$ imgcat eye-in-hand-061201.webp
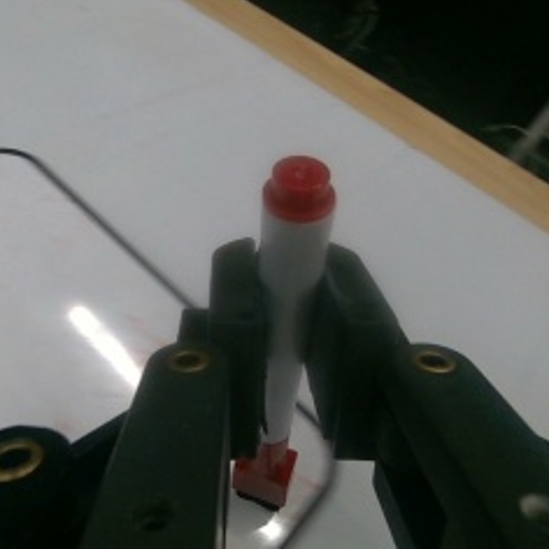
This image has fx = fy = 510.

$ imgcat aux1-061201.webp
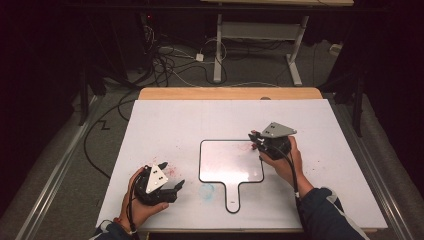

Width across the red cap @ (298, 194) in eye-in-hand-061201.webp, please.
11 millimeters

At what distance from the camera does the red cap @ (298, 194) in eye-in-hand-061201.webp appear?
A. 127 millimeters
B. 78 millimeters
B

